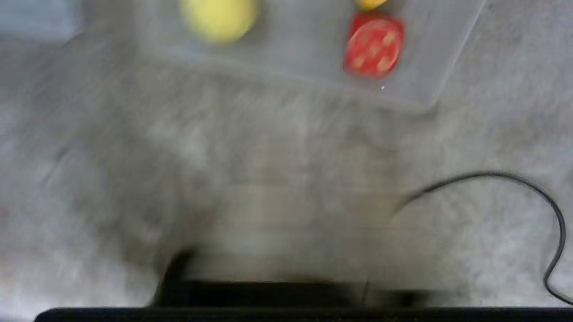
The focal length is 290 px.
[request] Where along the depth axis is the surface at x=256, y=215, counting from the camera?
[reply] 46.5 centimetres
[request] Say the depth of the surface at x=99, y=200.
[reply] 50.1 centimetres
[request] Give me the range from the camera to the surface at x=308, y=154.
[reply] 38.8 centimetres
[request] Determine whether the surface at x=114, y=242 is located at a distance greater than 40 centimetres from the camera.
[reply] Yes
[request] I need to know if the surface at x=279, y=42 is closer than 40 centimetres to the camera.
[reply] Yes
